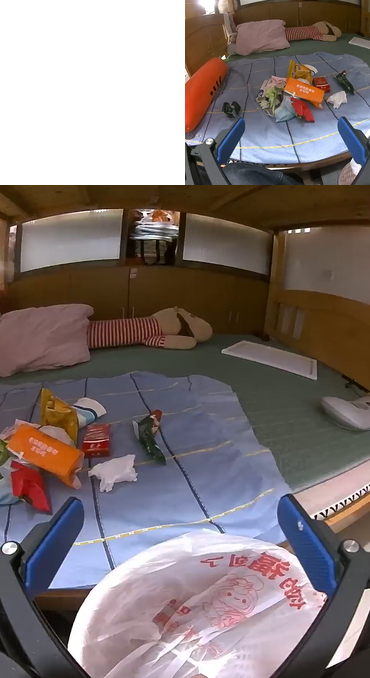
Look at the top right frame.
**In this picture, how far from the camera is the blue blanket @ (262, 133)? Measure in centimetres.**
32.6

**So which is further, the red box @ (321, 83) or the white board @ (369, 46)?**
white board

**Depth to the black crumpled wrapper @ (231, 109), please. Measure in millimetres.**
363

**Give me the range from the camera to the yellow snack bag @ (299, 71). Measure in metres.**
0.460

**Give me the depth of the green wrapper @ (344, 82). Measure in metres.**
0.457

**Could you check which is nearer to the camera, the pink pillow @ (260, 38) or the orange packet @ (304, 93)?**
orange packet

